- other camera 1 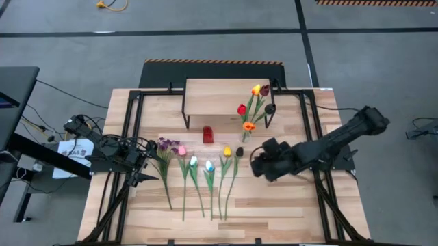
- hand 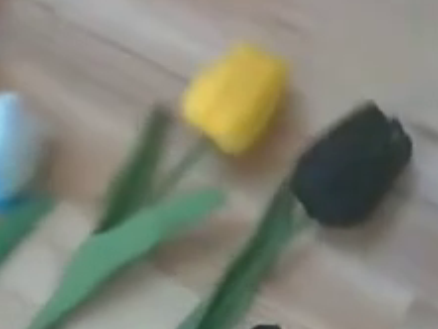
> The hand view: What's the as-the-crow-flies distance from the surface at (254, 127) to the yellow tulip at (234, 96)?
Approximately 1.5 cm
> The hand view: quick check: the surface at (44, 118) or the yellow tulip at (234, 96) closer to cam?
The yellow tulip at (234, 96)
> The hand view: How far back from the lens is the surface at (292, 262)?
Approximately 24.6 cm
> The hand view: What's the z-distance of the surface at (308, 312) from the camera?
Approximately 23.6 cm
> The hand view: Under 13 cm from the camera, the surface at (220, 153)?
Nope
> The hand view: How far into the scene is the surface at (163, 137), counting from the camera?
Approximately 29.1 cm
